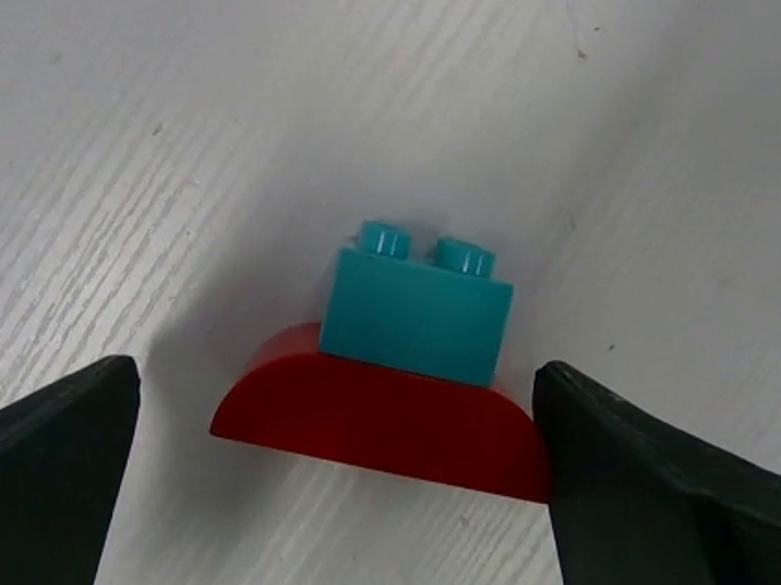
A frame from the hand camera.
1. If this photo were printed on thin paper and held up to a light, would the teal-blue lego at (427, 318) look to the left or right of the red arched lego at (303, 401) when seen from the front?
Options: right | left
right
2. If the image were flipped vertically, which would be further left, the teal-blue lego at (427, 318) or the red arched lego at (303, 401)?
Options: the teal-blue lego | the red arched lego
the red arched lego
